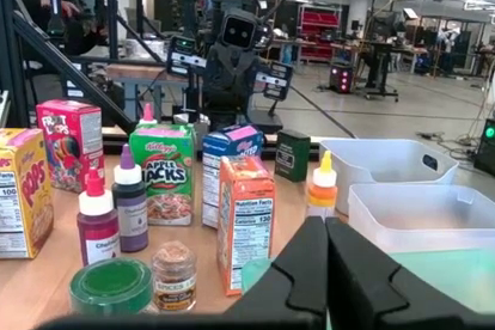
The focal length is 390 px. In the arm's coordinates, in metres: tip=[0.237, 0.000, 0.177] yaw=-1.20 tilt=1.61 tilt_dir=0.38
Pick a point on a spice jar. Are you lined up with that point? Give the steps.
Spice jar: pixel (173, 264)
Going straight down, the gripper lands: below the picture
Offset right in the picture ≈ -0.101 m
Offset up in the picture ≈ 0.192 m
Picture right, in the arm's axes = (cos(yaw), sin(yaw)) = (cos(-1.20), sin(-1.20)) = (0.362, -0.932)
Picture up, in the arm's axes = (-sin(yaw), cos(yaw)) = (0.932, 0.362)
Move = offset right × picture right + offset up × picture up = -0.101 × (0.362, -0.932) + 0.192 × (0.932, 0.362) = (0.142, 0.164) m
Target = tip + move = (0.237, 0.000) + (0.142, 0.164) = (0.379, 0.164) m
Distance to move = √(0.142² + 0.164²) = 0.217 m
Lined up (within 0.02 m)? 0.217 ≥ 0.02, so no
